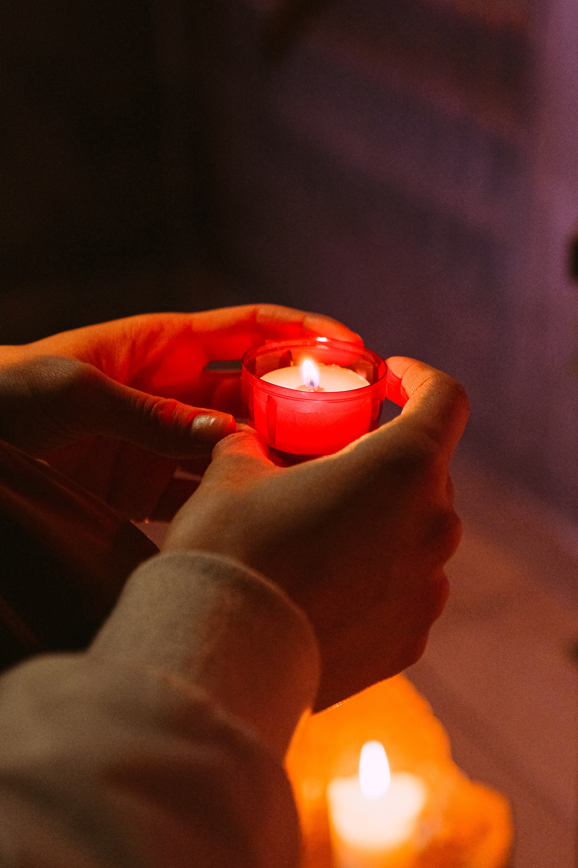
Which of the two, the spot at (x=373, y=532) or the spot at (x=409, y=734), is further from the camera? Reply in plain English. Depth comparison of the spot at (x=373, y=532) and the spot at (x=409, y=734): the farther is the spot at (x=409, y=734).
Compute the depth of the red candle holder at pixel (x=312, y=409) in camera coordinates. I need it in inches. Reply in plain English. Measured from the camera, the red candle holder at pixel (x=312, y=409) is 14.4 inches away.
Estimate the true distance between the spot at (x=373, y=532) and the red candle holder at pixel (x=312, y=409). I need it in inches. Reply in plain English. As the crow flies, the spot at (x=373, y=532) to the red candle holder at pixel (x=312, y=409) is 2.2 inches.
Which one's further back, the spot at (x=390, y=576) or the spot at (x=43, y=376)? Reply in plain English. Seen from the camera, of the spot at (x=390, y=576) and the spot at (x=43, y=376) the further one is the spot at (x=43, y=376).
